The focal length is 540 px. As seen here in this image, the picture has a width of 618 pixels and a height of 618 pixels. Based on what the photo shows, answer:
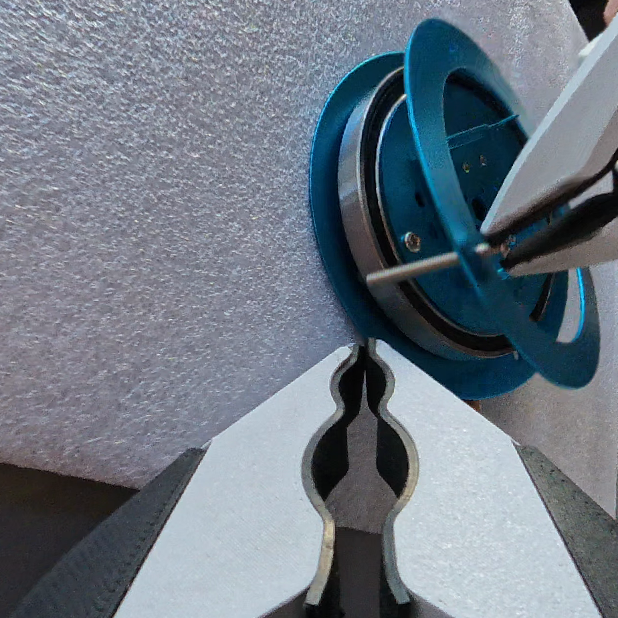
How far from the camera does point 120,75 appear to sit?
138 millimetres

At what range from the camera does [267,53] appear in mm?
166

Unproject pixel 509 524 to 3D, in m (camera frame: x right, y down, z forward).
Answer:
(0.030, 0.032, 0.073)

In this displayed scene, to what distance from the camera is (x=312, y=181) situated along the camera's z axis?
0.162 metres

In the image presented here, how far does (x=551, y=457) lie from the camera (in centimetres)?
21.1

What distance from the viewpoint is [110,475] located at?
11.3cm

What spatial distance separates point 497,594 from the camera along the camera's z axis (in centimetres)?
6.3

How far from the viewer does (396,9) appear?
0.682 ft

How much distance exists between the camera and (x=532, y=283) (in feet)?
0.584

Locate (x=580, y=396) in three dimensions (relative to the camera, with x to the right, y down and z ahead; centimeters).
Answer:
(12.8, 4.2, 23.5)

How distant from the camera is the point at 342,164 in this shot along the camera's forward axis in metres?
0.162
